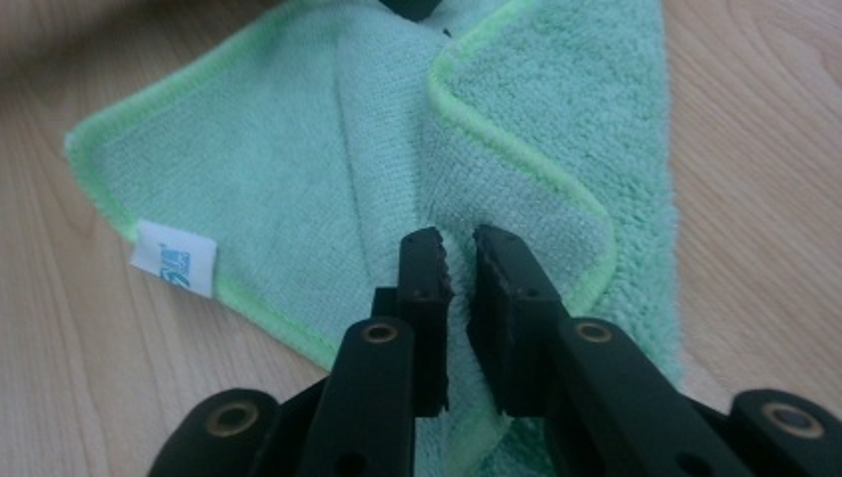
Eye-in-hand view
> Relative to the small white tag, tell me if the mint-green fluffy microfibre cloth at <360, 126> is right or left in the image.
right
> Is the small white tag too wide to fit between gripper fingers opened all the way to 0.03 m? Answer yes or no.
no
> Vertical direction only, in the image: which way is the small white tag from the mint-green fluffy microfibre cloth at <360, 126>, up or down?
down
